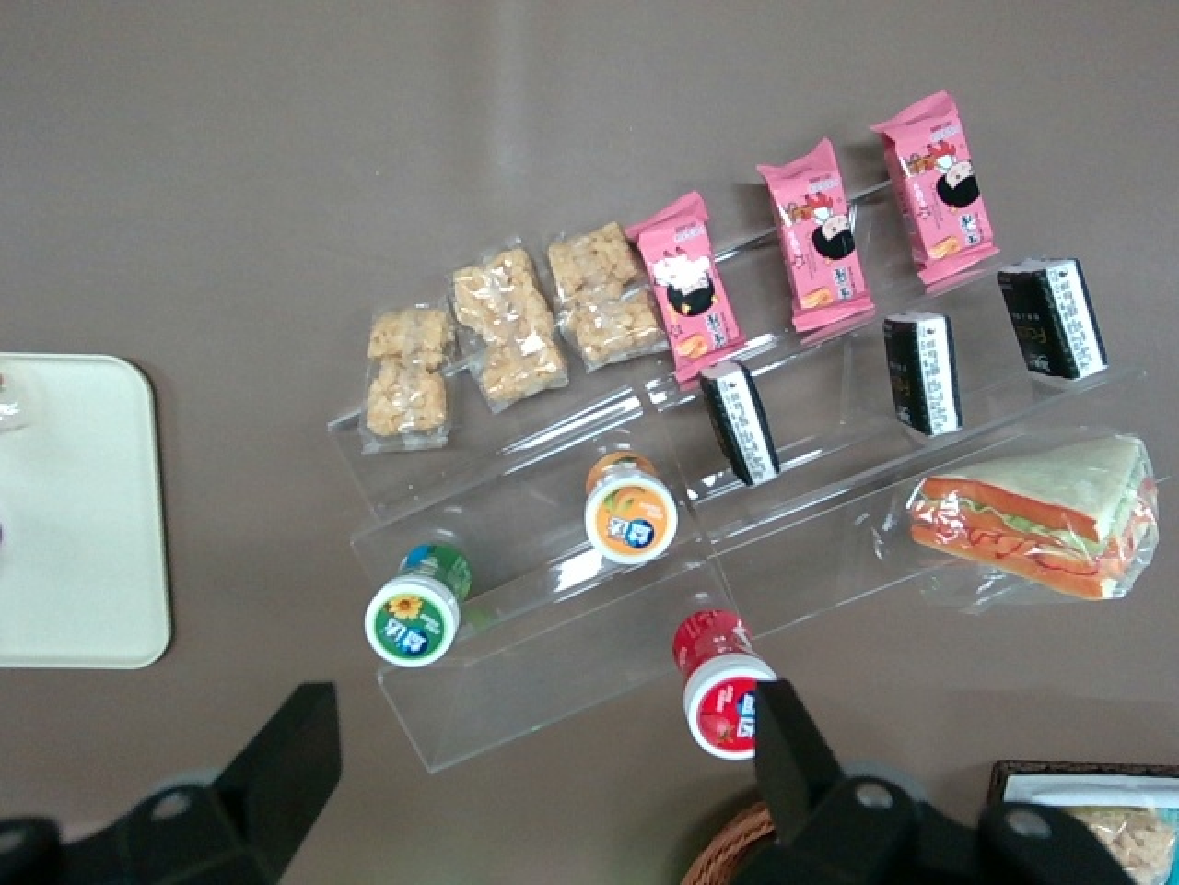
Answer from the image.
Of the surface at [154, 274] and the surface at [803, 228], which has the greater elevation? surface at [803, 228]
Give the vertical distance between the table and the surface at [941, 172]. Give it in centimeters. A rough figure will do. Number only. 6
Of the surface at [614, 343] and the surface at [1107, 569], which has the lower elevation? surface at [614, 343]
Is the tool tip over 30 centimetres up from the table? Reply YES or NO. YES.
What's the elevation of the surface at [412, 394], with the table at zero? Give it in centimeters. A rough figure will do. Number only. 5
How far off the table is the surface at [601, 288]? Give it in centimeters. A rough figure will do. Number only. 4
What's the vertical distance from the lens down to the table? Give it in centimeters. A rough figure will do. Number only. 58
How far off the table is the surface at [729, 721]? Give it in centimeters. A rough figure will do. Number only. 23
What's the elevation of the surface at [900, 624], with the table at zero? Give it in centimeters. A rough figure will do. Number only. 0
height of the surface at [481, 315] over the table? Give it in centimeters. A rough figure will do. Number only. 3
